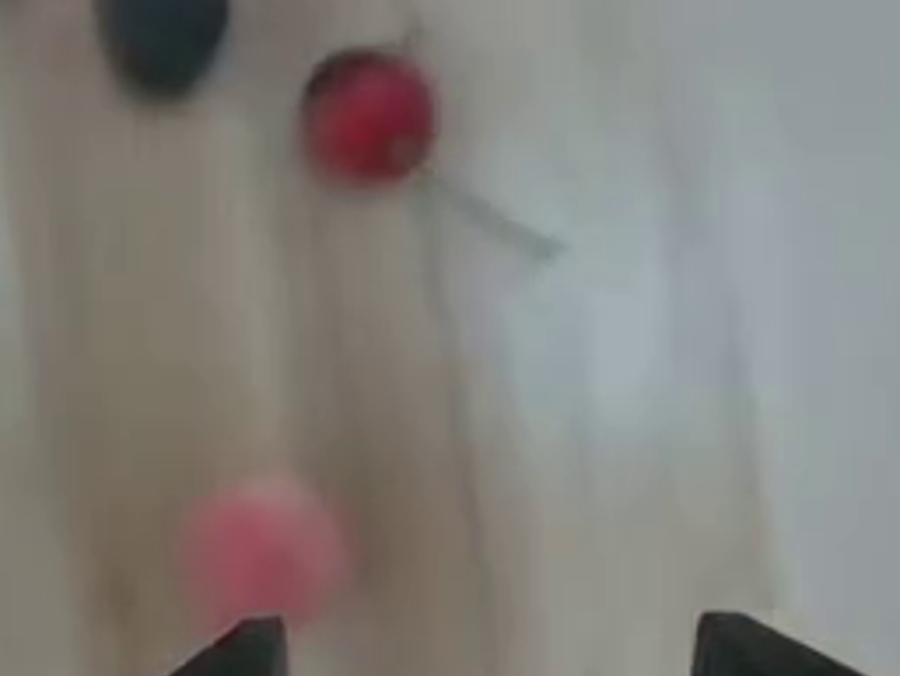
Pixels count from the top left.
Query: Is the breadth of the red cherry at (x=369, y=99) smaller than 1 centimetre?
Result: no
Query: Depth estimate for the red cherry at (x=369, y=99), please. Measure in cm. Reply in plain English.
Result: Roughly 19.4 centimetres from the viewpoint.
